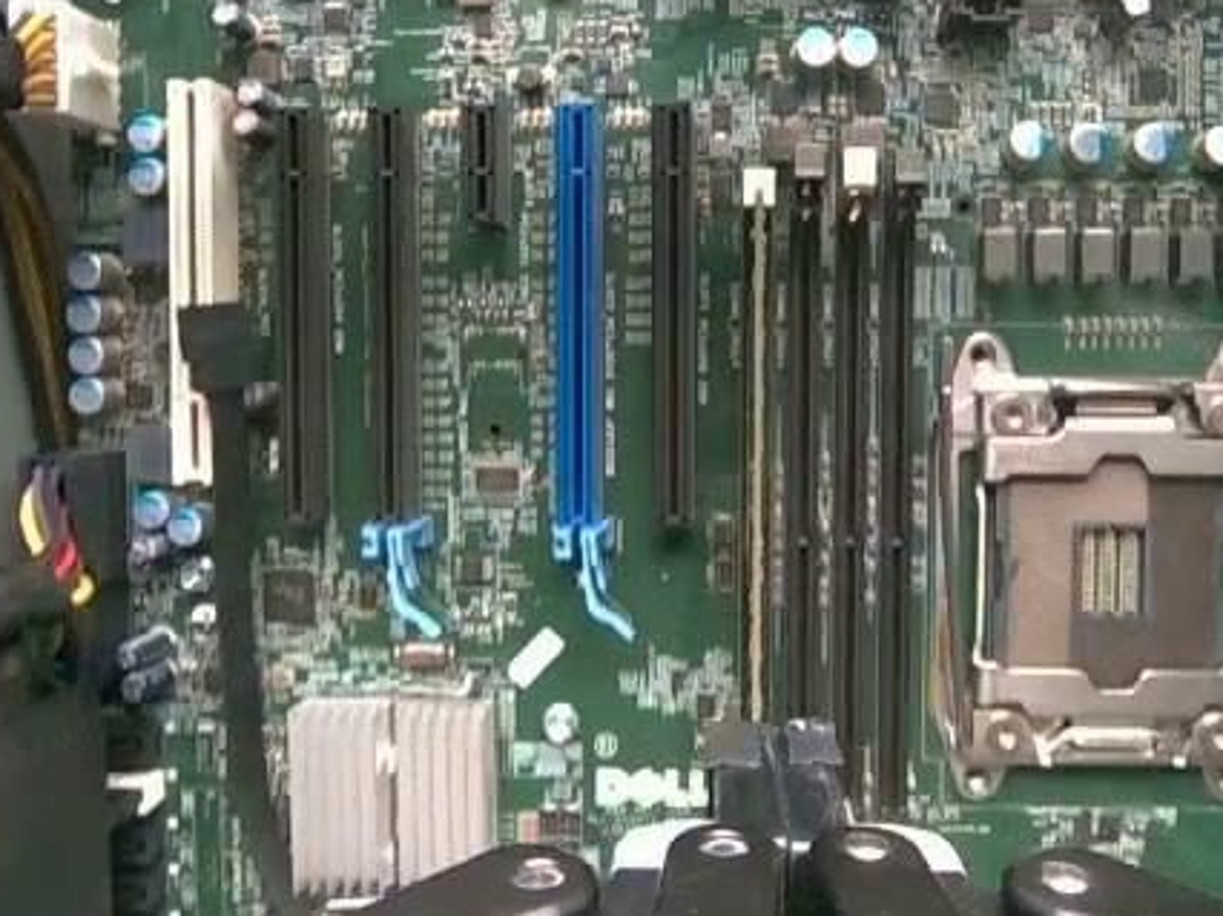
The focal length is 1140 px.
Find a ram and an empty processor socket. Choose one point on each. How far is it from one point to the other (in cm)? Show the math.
Ram: pixel (759, 455), depth ~ 24.5 cm
Empty processor socket: pixel (1106, 564), depth ~ 24.8 cm
Offset across the image ~ 8.0 cm
Depth offset = 24.8 - 24.5 = 0.3 cm
Distance = sqrt(offset across the image**2 + depth offset**2) = sqrt(8.0**2 + 0.3**2) = 8.0 cm
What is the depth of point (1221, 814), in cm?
25.2
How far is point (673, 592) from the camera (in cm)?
25.4
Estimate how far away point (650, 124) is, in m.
0.250
